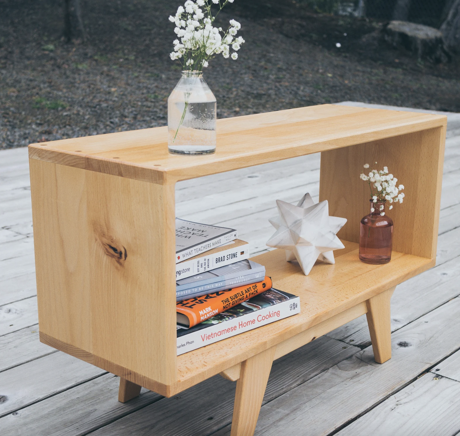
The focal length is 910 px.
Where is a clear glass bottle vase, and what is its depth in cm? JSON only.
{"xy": [191, 116], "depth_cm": 130.3}
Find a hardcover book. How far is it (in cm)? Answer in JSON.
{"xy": [239, 320], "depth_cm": 141.2}
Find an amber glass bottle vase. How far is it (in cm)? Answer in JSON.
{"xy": [376, 235], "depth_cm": 167.3}
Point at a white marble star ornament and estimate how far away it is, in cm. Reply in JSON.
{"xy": [306, 232], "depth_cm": 163.1}
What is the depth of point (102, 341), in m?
1.34
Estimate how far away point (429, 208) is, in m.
1.70
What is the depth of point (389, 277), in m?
1.63
